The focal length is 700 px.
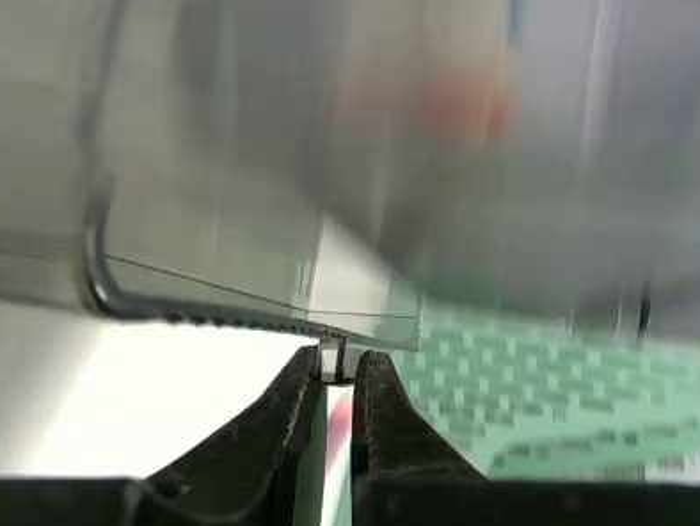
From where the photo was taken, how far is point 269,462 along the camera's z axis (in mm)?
85

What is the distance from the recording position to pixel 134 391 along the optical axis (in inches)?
6.18

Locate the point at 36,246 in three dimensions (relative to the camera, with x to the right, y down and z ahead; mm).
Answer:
(-51, -3, 114)

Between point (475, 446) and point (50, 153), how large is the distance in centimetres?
40.7

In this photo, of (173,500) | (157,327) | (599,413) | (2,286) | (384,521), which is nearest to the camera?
(384,521)

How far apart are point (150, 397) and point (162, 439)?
15mm

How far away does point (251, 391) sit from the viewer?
0.750 feet

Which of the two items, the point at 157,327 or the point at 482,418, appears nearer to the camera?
the point at 157,327

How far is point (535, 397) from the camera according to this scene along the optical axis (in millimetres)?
489

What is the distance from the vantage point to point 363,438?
3.70 inches

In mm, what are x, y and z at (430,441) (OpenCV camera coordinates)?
(11, 24, 92)

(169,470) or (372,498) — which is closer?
(372,498)

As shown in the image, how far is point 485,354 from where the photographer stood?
51.3 cm

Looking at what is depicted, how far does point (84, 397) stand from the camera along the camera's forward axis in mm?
138

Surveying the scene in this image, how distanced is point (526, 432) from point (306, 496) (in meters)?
0.410

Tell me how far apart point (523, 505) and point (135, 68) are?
0.125 m

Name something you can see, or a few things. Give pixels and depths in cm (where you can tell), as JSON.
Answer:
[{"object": "green file rack", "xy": [576, 397], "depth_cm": 48.6}, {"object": "clear plastic box", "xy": [345, 68]}]

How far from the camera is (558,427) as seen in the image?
47.6 centimetres
